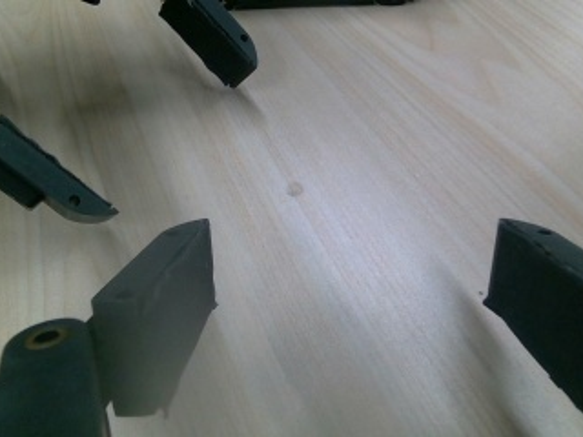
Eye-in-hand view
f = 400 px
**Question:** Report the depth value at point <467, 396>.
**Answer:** ~10.3 centimetres.

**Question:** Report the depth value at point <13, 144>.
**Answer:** ~11.5 centimetres.

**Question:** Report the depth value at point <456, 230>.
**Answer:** ~12.7 centimetres.

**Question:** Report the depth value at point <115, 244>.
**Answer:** ~14.6 centimetres.

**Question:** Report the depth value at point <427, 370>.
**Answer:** ~10.8 centimetres.

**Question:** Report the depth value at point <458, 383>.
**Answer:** ~10.5 centimetres.

